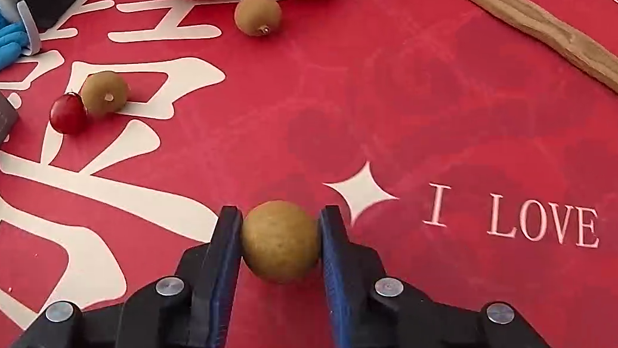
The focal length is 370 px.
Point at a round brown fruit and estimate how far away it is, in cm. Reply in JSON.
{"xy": [278, 235], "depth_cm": 10.4}
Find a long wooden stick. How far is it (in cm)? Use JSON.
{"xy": [497, 0], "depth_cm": 19.2}
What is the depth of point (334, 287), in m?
0.082
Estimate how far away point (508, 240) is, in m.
0.119
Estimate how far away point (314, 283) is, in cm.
12.7
